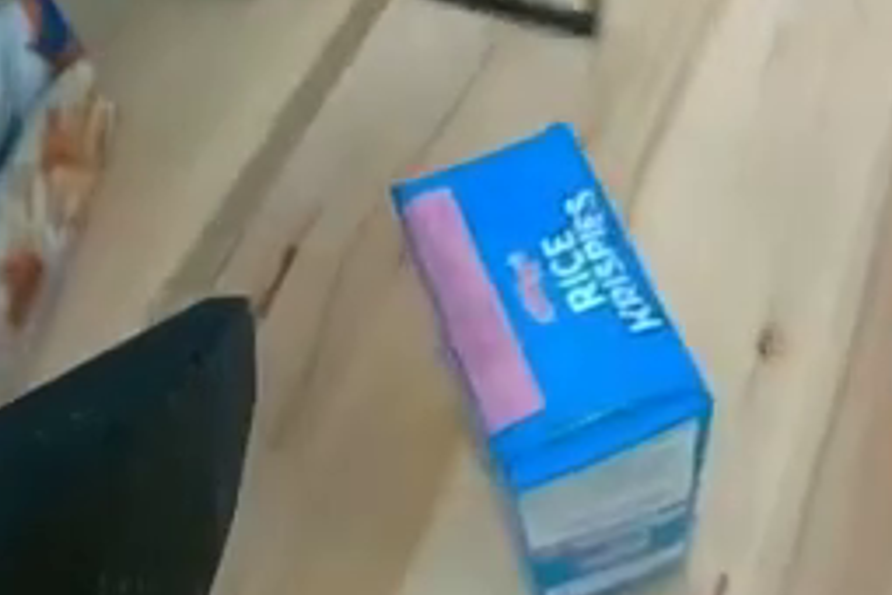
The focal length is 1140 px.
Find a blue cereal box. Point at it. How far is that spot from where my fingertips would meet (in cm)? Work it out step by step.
Where the fingertips would meet: at (576, 343), depth ≈ 11.0 cm
Blue cereal box: at (568, 348), depth ≈ 21.7 cm
Ahead = object depth − fingertip depth = 21.7 − 11.0 = 10.7 cm
Right of the fingertips ≈ 0.8 cm
Down from the fingertips ≈ 2.0 cm
Straight-line distance = √(ahead² + right² + down²) = √(10.7² + 0.8² + 2.0²) = 10.9 cm
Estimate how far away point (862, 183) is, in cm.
37.1
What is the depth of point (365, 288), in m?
0.369
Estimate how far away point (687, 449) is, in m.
0.223
